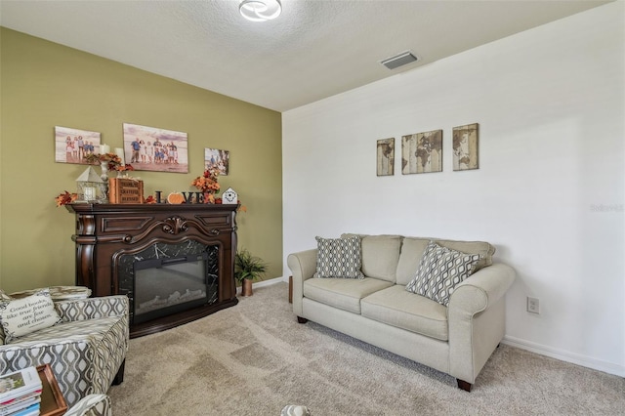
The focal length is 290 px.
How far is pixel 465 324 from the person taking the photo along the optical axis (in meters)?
1.88

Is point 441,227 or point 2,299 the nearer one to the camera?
point 2,299

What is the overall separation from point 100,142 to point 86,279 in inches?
53.3

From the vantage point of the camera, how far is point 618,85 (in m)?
2.12

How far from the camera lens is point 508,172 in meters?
2.57

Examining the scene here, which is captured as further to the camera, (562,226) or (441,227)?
(441,227)

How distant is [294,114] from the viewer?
14.6 ft

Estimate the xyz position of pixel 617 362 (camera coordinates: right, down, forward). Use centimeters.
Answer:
(222, 112, 210)

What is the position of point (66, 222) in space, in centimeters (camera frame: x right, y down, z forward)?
(-230, 13, 271)

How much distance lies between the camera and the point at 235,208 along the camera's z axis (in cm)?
358

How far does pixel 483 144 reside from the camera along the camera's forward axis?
8.87 feet

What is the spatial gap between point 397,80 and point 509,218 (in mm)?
1856

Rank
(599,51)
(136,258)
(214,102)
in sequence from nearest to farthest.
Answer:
(599,51) < (136,258) < (214,102)

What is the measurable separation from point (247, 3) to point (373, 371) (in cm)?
278

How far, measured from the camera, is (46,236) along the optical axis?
8.54 ft

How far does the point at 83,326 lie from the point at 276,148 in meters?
3.34

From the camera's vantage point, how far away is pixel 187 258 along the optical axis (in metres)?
3.22

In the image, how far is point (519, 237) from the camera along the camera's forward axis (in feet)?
8.27

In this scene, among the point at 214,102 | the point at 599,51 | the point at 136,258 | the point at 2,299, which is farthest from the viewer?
the point at 214,102

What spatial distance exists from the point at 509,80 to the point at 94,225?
3.85 meters

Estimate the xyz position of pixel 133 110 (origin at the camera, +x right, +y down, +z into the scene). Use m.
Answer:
(-1.93, -1.05, 3.12)

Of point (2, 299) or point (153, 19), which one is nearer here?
point (2, 299)

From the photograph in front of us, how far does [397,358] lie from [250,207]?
2767 millimetres
